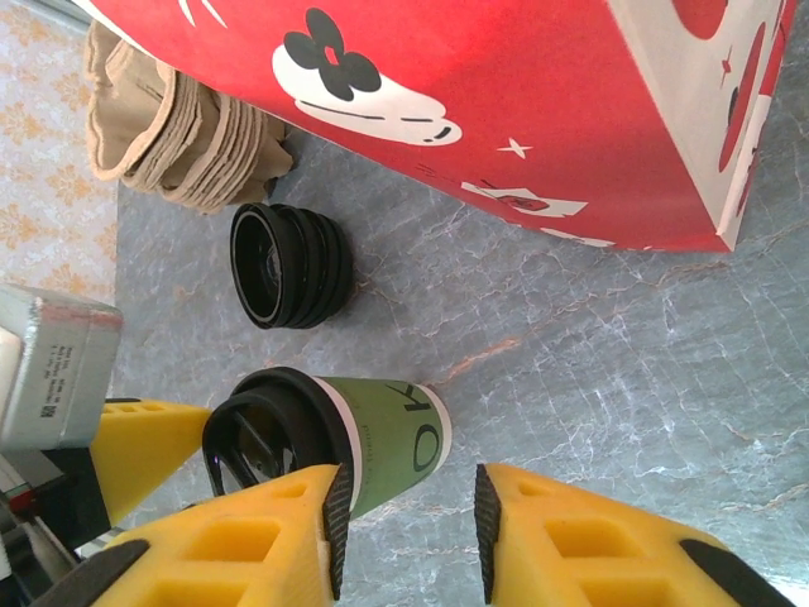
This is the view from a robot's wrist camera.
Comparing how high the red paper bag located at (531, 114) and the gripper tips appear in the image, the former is higher.
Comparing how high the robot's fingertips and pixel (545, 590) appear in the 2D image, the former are higher.
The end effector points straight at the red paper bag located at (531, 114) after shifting 2.2 cm right and 6.4 cm up.
